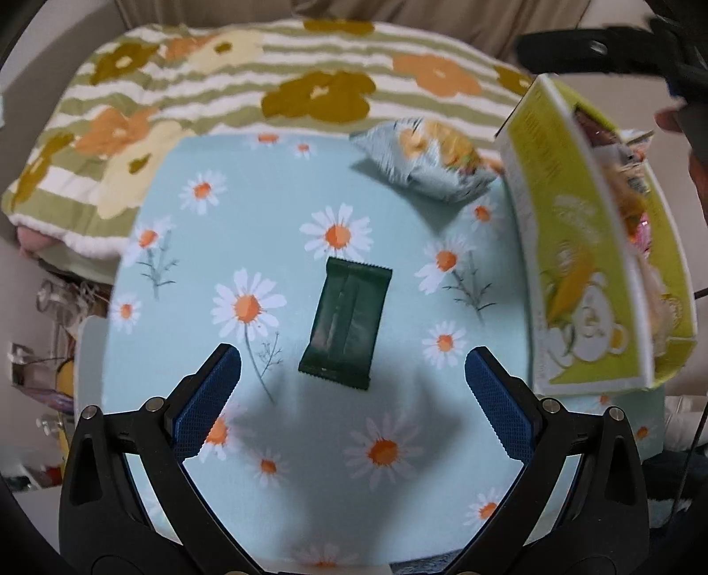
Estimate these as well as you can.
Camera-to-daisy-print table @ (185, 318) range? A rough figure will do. around 21 centimeters
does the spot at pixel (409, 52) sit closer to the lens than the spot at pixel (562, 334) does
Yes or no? no
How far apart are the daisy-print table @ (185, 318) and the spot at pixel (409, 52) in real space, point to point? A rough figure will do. around 106 centimeters
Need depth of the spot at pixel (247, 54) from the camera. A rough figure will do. around 67 centimeters
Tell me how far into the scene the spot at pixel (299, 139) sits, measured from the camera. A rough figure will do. around 30 centimeters
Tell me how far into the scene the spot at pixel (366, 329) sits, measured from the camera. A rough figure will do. around 22 centimeters
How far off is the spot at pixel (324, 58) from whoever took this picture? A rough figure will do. around 69 centimeters
